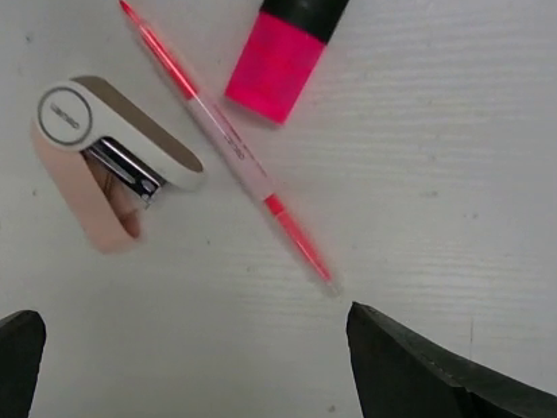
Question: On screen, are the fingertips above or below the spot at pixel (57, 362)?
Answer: above

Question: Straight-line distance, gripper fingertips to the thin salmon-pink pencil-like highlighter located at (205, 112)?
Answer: 97 mm

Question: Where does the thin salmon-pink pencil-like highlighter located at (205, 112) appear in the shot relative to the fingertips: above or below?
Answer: above

